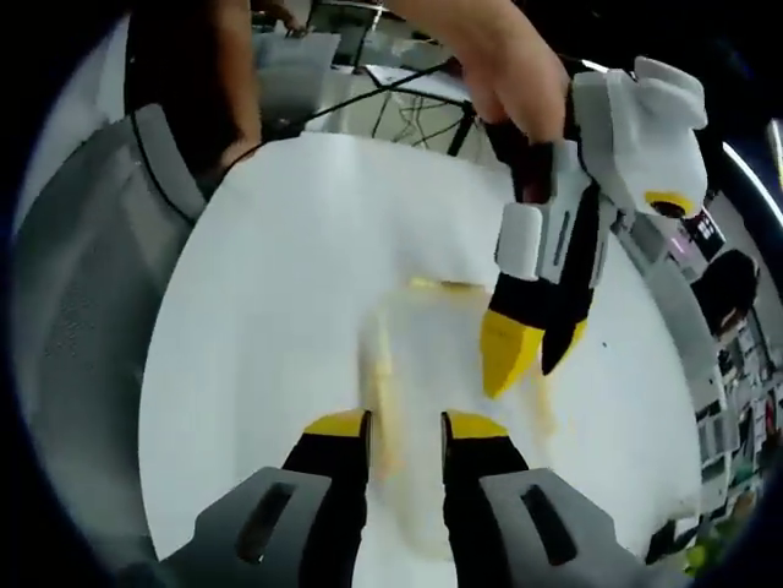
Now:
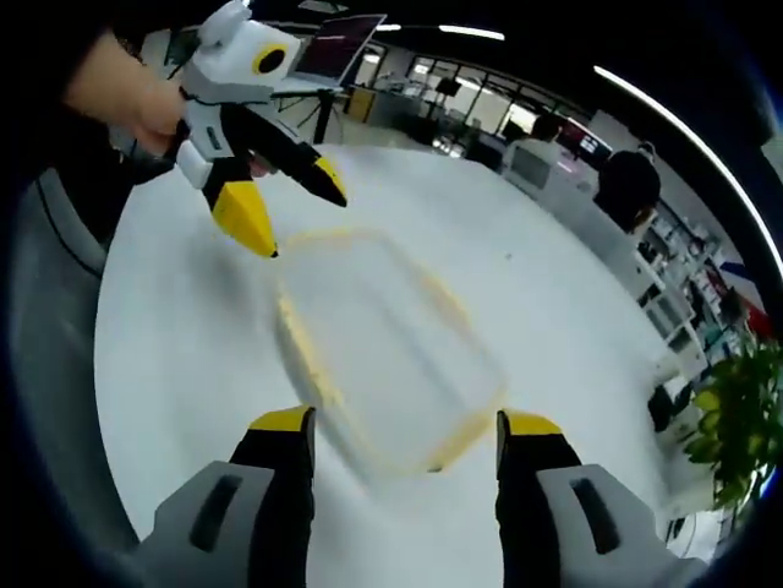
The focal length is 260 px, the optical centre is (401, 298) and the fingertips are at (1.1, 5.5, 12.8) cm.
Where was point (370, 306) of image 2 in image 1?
[465, 368]
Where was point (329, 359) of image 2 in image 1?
[408, 410]
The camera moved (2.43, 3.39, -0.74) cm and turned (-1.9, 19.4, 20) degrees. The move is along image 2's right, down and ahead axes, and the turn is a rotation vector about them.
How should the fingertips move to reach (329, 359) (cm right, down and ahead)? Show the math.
In image 1: (408, 410)
Lens distortion: small
Without the rotation = (408, 410) rotated by (1.9, -19.4, -20) degrees = (358, 409)
Shift in y = 409 - 359 = 50 px
Pixels from centre = 409 - 298 = 111 px
Depth = (focal length × move down - pixels from centre × move ahead) / shift = (260 × 3.39 - 111 × (-0.74)) / 50 = (881.4 - (-82.14)) / 50 = 963.54 / 50 = 19.3 cm
Right of the camera ≈ -5.6 cm
Down from the camera ≈ 4.8 cm
From the fingertips = (right, down, depth) - fingertips = (-5.6, 4.8, 19.3) - (1.1, 5.5, 12.8) = (-6.7, -0.7, 6.5) cm
If I closed now, would that point be between the fingertips? no
